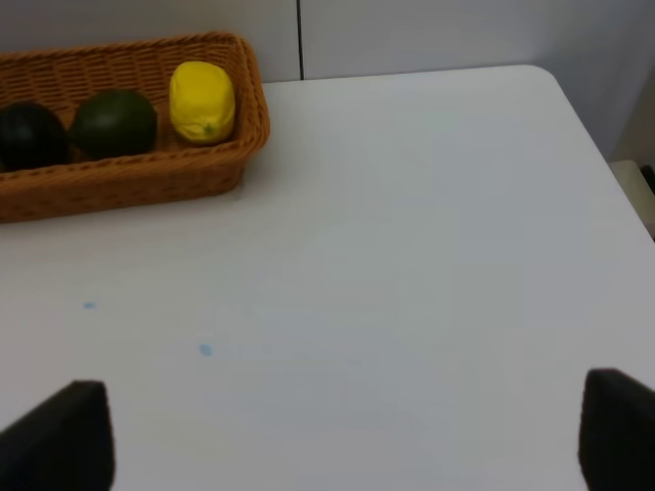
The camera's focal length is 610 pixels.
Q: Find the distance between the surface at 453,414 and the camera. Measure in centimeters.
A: 40.9
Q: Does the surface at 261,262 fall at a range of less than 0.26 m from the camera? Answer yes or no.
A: no
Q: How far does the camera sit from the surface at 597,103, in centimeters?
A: 74.8
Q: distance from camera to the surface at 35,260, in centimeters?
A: 51.1
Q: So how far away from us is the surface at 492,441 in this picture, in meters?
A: 0.396
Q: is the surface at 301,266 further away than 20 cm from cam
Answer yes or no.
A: yes
